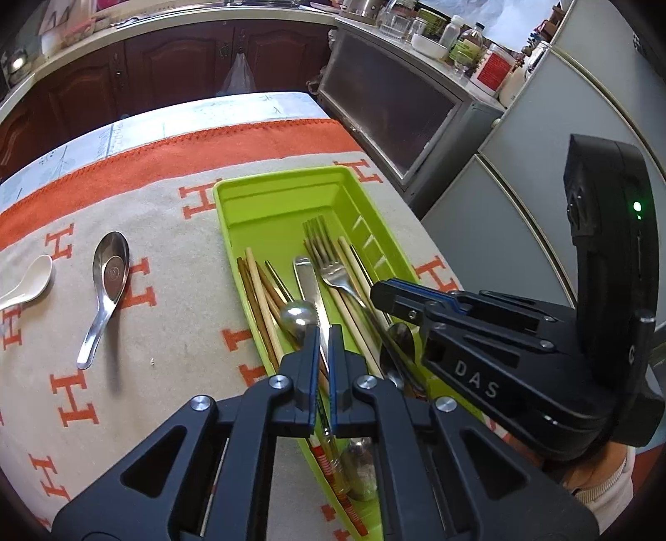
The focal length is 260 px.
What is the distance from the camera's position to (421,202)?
699 mm

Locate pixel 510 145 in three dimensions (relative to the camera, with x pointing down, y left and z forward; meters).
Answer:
(-0.241, -0.382, 0.390)

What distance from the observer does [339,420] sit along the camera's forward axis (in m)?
0.068

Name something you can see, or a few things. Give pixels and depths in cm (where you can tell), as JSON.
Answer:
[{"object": "white ceramic spoon", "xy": [29, 283]}, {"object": "green tray", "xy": [283, 208], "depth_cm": 22.1}, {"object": "steel spoon", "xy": [110, 271], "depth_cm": 15.6}, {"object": "grey cabinet", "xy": [387, 117], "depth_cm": 63.8}, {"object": "fork", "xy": [333, 273], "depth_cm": 20.5}, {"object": "sleeve", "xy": [604, 487]}]

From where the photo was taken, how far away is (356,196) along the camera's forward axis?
0.695 ft

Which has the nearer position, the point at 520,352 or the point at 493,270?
the point at 520,352

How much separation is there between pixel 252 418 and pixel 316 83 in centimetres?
108.9

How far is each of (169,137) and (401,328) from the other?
13.13 inches

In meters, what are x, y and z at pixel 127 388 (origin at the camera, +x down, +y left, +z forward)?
(0.089, 0.140, 0.124)

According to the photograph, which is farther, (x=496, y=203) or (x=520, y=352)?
(x=496, y=203)

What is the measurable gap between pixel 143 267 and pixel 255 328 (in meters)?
0.122

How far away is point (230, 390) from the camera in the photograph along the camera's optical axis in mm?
148

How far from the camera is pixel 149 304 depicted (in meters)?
0.158

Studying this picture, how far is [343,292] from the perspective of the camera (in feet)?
0.657

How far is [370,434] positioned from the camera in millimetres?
67

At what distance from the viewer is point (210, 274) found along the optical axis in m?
0.184

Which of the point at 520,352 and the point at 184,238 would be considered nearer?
the point at 520,352

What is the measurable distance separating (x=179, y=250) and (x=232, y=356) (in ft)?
0.317
